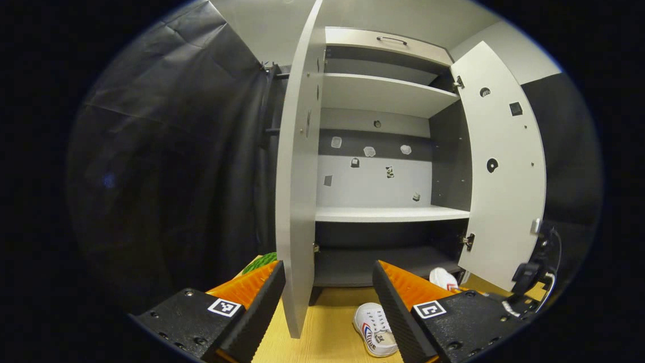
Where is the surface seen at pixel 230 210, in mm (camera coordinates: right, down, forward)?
(-468, 166, 819)

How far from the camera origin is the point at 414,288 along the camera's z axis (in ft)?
0.288

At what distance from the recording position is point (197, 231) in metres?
0.558

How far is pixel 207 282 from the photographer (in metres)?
0.535

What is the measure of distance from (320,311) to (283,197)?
0.446 meters

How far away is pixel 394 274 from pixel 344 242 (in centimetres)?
56.4

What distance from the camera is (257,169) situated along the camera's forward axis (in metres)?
1.013

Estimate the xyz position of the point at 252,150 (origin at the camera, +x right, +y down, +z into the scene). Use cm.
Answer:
(-41.1, -20.3, 98.8)

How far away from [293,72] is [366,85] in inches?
16.62

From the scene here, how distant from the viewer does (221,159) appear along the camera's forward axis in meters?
0.743

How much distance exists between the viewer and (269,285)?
0.342 feet

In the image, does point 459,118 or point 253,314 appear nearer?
point 253,314

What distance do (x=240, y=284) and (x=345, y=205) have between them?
60.2cm

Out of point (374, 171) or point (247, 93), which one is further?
point (247, 93)

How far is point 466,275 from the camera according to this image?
377 millimetres

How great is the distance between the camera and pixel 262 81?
105.2 centimetres

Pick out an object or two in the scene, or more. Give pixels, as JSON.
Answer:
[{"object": "yellow floor", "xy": [320, 347]}]

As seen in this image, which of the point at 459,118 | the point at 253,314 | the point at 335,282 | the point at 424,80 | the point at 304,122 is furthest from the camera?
the point at 424,80
